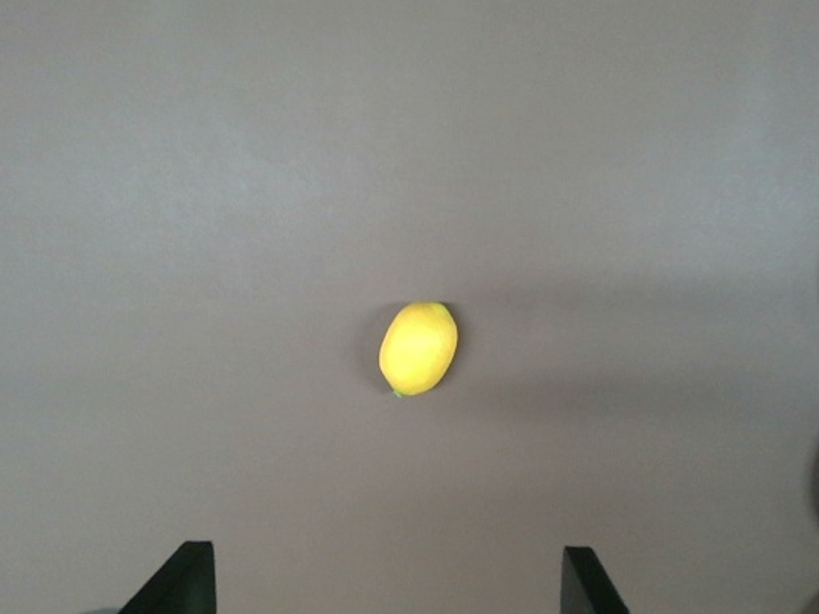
How much more forward travel do the fingers need to be level with the yellow lemon? A rough figure will do. -> Around 0.34m.
wrist camera vertical offset from the gripper axis to the yellow lemon
A rough figure will do. -> Up 0.03m.
